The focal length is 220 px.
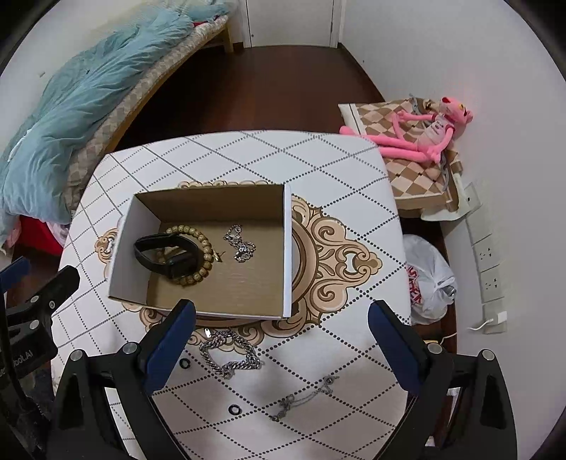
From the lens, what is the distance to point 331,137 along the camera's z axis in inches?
12.45

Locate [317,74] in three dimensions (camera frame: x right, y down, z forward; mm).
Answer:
(260, -1196, 1216)

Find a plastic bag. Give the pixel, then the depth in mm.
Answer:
(430, 280), 483 mm

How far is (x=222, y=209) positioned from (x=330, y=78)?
151.3cm

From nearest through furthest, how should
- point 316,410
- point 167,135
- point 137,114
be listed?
point 316,410 < point 137,114 < point 167,135

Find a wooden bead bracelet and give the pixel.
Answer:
(207,248)

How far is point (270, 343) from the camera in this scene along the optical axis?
0.208 meters

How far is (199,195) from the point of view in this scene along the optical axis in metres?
0.211

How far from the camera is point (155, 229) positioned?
0.247 meters

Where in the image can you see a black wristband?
[166,253]

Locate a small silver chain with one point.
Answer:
(241, 244)

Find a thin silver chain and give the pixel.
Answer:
(304, 398)

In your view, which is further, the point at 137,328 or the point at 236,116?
the point at 236,116

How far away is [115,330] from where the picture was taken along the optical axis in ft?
0.683

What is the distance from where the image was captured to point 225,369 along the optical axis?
196 millimetres

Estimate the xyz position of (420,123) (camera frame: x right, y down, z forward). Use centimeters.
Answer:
(50.0, -42.3, 58.4)

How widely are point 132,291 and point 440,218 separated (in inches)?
29.15

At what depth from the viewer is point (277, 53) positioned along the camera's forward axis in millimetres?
1415

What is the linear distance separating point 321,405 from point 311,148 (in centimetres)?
33.9

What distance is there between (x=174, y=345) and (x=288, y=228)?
0.413 feet

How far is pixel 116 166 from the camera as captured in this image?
0.319 m

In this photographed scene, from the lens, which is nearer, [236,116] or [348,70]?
[236,116]

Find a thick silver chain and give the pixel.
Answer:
[230,354]
